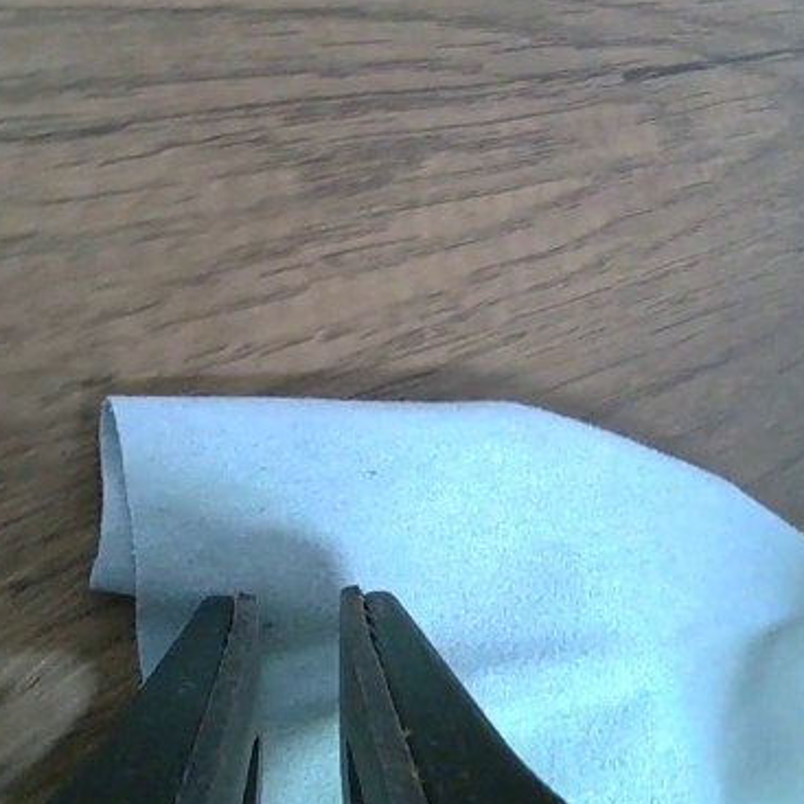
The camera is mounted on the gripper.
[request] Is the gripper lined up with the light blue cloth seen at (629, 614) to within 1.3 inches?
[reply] no
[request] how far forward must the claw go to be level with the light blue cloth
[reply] around 0.8 inches
